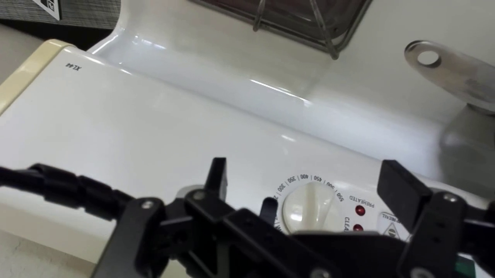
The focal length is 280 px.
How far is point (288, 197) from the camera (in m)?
0.24
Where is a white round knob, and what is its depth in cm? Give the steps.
Location: (310, 214)
Endpoints: (282, 208), (334, 205)
Size in pixels = √((334 − 282)² + (208 − 205)²) = 52 px
Real size ≈ 4.5 cm
Depth = focal length × real size ÷ size in pixels = 280 × 4.5 ÷ 52 = 24.2 cm
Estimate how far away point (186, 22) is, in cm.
37.7
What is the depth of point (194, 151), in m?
0.25
